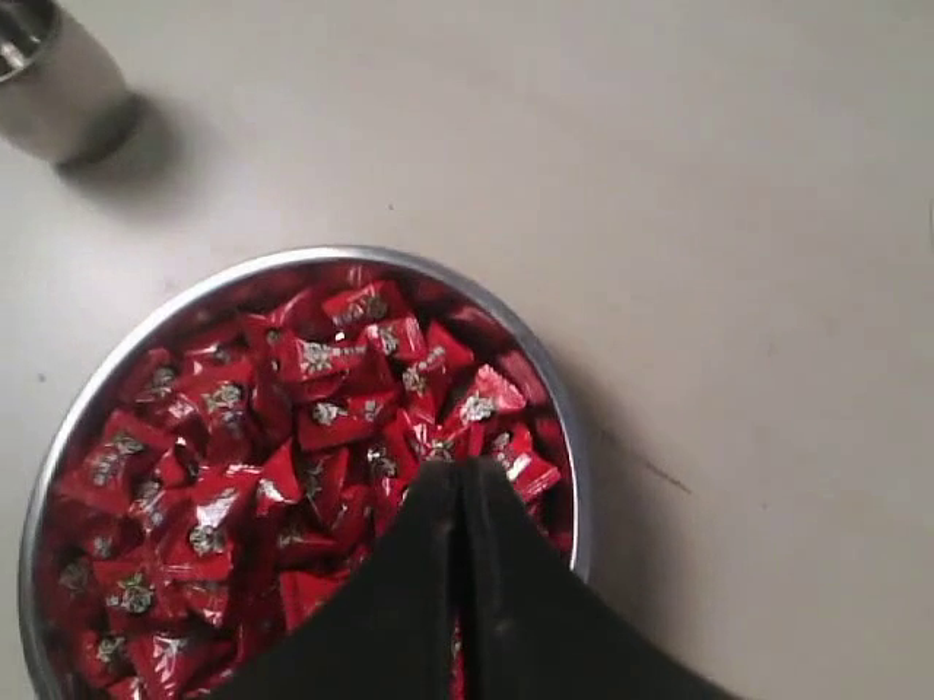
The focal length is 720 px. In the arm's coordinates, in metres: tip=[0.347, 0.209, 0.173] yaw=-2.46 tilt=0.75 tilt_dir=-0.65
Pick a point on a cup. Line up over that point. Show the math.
Cup: pixel (51, 82)
Spot straight below the gripper: (552, 562)
Offset right in the image: about -0.241 m
Offset up in the image: about 0.227 m
Image right, in the arm's axes = (cos(yaw), sin(yaw)) = (cos(-2.46), sin(-2.46)) = (-0.777, -0.630)
Image up, in the arm's axes = (-sin(yaw), cos(yaw)) = (0.630, -0.777)
Move = offset right * image right + offset up * image up = -0.241 * (-0.777, -0.630) + 0.227 * (0.630, -0.777) = (0.330, -0.025) m
Target = tip + move = (0.347, 0.209) + (0.330, -0.025) = (0.677, 0.184) m
Distance to move = sqrt(0.330^2 + (-0.025)^2) = 0.331 m
Lined up to begin with (within 0.02 m)? 0.331 >= 0.02, so no
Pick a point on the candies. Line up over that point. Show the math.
Candies: pixel (278, 467)
Spot straight below the gripper: (552, 562)
Offset right in the image: about -0.101 m
Offset up in the image: about 0.031 m
Image right, in the arm's axes = (cos(yaw), sin(yaw)) = (cos(-2.46), sin(-2.46)) = (-0.777, -0.630)
Image up, in the arm's axes = (-sin(yaw), cos(yaw)) = (0.630, -0.777)
Move = offset right * image right + offset up * image up = -0.101 * (-0.777, -0.630) + 0.031 * (0.630, -0.777) = (0.098, 0.040) m
Target = tip + move = (0.347, 0.209) + (0.098, 0.040) = (0.445, 0.249) m
Distance to move = sqrt(0.098^2 + 0.040^2) = 0.106 m
Lined up to begin with (within 0.02 m)? 0.106 >= 0.02, so no
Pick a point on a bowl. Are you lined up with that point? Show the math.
Bowl: pixel (89, 394)
Spot straight below the gripper: (552, 562)
Offset right in the image: about -0.195 m
Offset up in the image: about 0.067 m
Image right, in the arm's axes = (cos(yaw), sin(yaw)) = (cos(-2.46), sin(-2.46)) = (-0.777, -0.630)
Image up, in the arm's axes = (-sin(yaw), cos(yaw)) = (0.630, -0.777)
Move = offset right * image right + offset up * image up = -0.195 * (-0.777, -0.630) + 0.067 * (0.630, -0.777) = (0.194, 0.071) m
Target = tip + move = (0.347, 0.209) + (0.194, 0.071) = (0.541, 0.280) m
Distance to move = sqrt(0.194^2 + 0.071^2) = 0.207 m
Lined up (within 0.02 m)? 0.207 >= 0.02, so no
